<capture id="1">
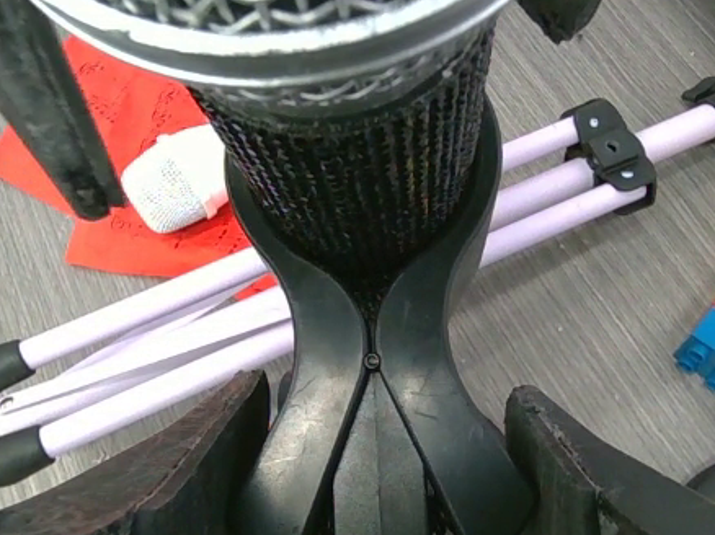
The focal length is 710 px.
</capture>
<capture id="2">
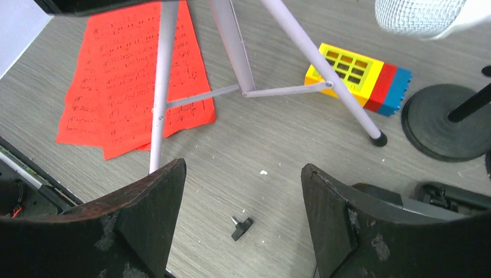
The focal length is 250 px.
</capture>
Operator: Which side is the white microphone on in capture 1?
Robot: left
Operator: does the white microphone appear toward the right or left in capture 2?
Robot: right
